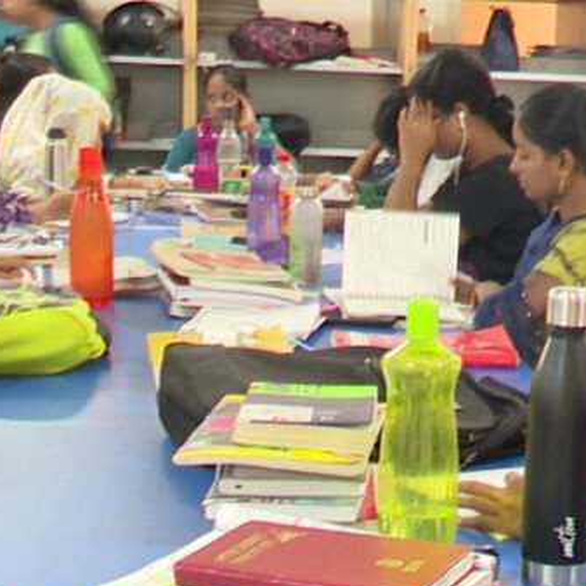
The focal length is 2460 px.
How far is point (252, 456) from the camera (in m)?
2.294
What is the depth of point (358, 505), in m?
2.280
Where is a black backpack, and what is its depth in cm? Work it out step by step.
Pixel: (330, 366)
Opposite edges: (160, 370), (524, 415)
Span in the image = √((524 - 160)² + (415 - 370)²) = 367 px
True span ≈ 38.6 cm
Depth = focal length · true span / span in the image = 2460 · 38.6 / 367 = 258.7 cm
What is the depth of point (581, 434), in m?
2.038
